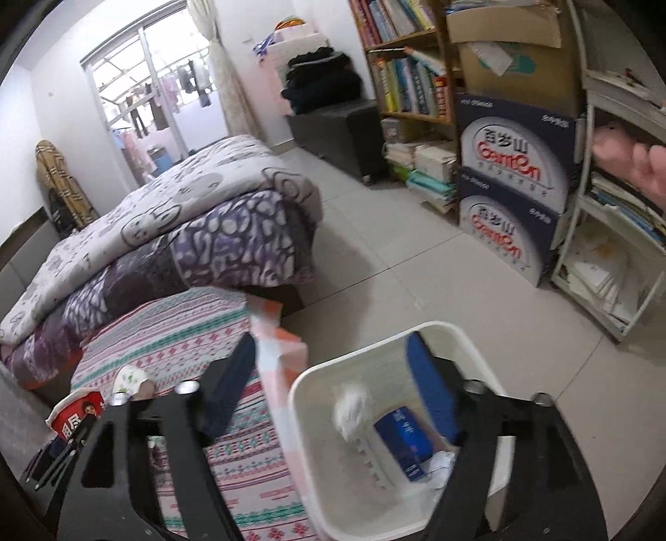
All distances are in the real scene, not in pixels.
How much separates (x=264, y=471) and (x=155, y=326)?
373 mm

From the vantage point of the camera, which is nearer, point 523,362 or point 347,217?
point 523,362

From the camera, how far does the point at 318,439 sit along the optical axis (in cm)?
27.0

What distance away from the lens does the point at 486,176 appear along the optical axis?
59.9 cm

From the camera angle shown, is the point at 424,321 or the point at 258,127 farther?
the point at 258,127

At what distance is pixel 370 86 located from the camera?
1.33 metres

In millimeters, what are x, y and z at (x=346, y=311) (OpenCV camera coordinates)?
(35, 107, 699)

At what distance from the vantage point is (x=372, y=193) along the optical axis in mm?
1166

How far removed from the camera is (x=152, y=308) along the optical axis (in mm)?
468

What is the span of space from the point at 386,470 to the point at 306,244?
52.5 centimetres

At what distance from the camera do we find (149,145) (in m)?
1.88

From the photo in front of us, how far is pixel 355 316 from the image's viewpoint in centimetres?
67.9

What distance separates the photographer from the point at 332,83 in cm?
134.1

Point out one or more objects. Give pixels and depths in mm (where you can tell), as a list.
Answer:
- white rack (616, 250)
- bin (316, 479): 200 mm
- blue carton (406, 441): 368 mm

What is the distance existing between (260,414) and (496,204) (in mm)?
740

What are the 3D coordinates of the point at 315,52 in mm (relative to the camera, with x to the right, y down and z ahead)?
(-130, -1571, 1329)

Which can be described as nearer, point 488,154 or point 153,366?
point 153,366

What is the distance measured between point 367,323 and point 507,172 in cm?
55.1
